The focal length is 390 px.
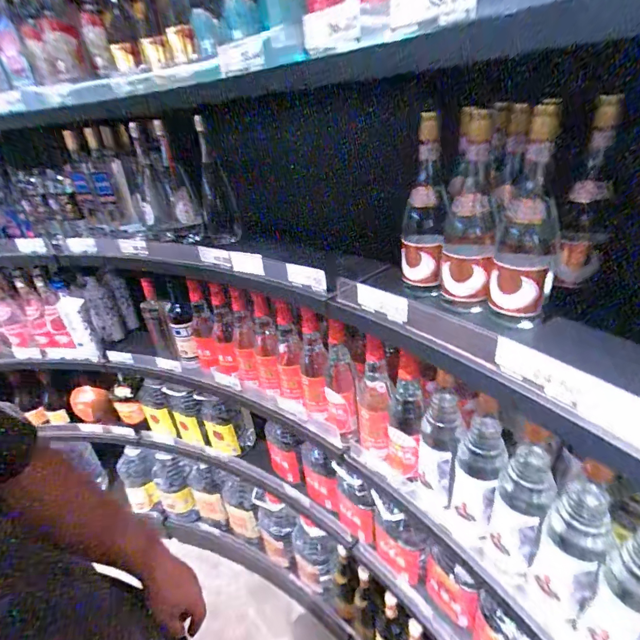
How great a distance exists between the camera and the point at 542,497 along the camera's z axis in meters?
0.478

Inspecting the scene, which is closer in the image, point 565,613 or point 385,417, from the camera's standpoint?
point 565,613

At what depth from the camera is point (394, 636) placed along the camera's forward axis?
35.70 inches

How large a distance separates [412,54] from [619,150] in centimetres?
27.9

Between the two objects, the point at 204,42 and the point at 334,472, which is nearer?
the point at 204,42

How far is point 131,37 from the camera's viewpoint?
2.342ft

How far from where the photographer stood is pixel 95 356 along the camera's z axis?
113.4 cm

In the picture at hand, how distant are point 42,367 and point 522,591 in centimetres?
135.4

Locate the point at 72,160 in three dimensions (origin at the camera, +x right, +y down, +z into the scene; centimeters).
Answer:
(-58.0, -37.3, 91.4)

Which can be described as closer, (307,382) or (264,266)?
(264,266)

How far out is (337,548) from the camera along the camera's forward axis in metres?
1.002

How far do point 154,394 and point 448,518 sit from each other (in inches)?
35.58

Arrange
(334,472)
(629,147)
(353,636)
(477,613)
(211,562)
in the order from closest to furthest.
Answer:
(629,147)
(477,613)
(334,472)
(353,636)
(211,562)

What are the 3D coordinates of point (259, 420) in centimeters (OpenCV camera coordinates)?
(-17.6, 29.3, 113.4)

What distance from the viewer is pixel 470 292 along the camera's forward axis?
0.534 meters

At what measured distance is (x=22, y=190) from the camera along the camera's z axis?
0.997 m

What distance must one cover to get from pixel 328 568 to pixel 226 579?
472 mm

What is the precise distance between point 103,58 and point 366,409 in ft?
2.734

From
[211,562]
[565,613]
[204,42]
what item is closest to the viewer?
[565,613]

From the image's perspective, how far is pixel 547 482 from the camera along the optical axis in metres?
0.476

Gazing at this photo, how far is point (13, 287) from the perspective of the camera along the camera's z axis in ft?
3.674

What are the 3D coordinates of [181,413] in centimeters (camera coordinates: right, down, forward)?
(-41.7, 28.1, 117.4)

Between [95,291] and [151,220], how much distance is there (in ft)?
1.059
